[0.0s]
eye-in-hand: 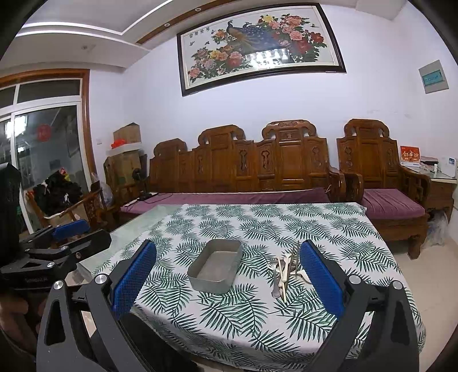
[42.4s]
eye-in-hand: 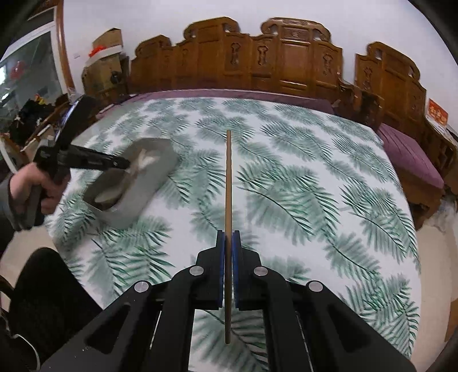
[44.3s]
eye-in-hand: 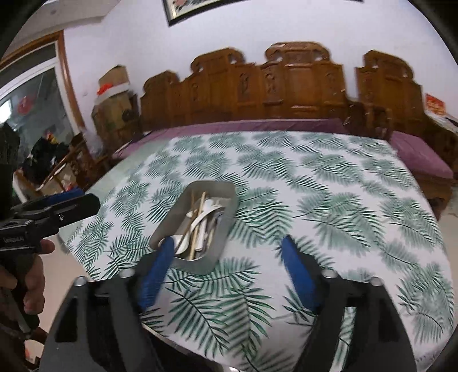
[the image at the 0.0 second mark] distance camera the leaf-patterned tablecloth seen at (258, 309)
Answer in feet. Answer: 1.2 feet
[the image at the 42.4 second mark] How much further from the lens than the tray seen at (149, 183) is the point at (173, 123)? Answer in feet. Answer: 0.8 feet
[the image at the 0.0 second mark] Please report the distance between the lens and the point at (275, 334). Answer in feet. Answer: 0.9 feet
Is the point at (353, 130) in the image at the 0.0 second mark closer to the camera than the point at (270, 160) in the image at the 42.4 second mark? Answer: No
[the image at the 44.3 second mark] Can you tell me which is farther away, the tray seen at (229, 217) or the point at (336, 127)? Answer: The point at (336, 127)
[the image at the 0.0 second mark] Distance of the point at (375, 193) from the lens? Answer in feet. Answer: 3.6 feet
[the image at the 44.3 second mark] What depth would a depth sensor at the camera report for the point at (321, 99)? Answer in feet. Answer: 3.5 feet
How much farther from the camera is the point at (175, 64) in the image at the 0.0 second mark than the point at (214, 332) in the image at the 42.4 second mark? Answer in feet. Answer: 5.2 feet
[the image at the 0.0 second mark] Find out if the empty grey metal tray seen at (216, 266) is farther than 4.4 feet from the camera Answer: No
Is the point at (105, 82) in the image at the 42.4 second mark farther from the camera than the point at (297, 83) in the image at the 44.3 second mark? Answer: Yes
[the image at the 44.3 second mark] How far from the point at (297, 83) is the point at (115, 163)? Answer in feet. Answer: 5.9 feet
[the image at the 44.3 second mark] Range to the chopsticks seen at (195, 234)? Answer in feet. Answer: 1.1 feet
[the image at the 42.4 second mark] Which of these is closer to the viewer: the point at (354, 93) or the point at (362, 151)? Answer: The point at (362, 151)
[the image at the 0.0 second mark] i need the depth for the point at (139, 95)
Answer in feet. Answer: 6.8 feet
